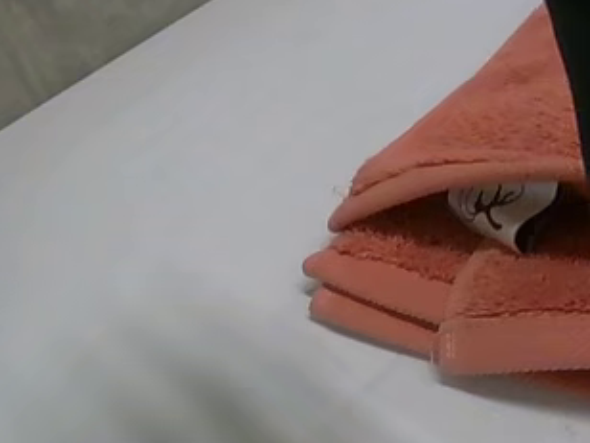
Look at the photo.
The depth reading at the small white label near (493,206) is 24.3 cm.
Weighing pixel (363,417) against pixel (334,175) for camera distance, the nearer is pixel (363,417).
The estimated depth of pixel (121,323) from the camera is 31.8 cm.
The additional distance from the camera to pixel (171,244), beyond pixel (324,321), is 8.7 cm.
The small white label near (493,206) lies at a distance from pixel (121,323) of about 16.3 cm.
